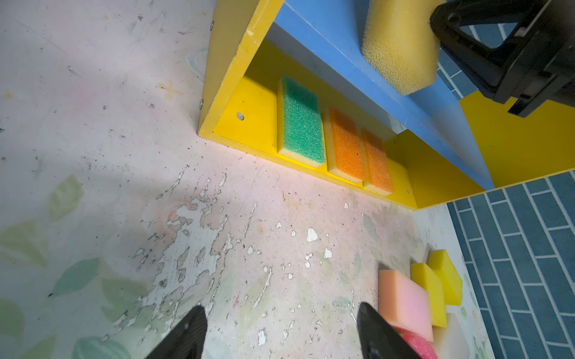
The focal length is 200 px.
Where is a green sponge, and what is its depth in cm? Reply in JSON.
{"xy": [300, 130], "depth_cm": 27.2}
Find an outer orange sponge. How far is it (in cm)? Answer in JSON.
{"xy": [342, 137], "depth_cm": 32.8}
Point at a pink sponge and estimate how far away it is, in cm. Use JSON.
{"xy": [404, 299], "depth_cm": 30.5}
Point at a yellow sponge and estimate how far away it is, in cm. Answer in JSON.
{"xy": [400, 48], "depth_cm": 15.3}
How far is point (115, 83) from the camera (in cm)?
18.9
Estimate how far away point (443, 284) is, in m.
0.42
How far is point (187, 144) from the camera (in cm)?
21.1
